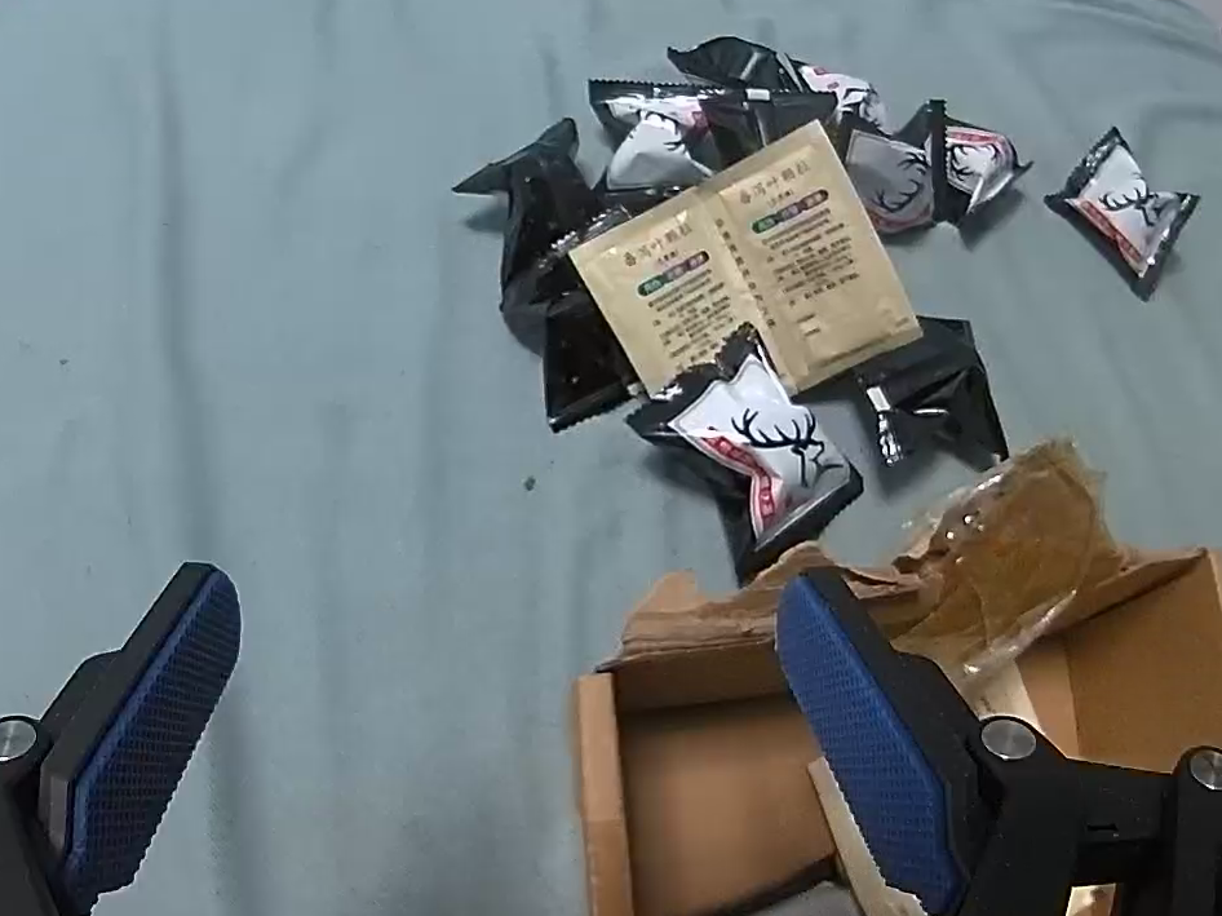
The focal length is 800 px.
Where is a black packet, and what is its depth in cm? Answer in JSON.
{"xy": [760, 451], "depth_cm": 22.4}
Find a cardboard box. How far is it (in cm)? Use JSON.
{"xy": [695, 748], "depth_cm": 20.5}
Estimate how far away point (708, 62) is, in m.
0.320
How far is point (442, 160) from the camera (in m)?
0.335
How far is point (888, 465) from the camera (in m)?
0.249
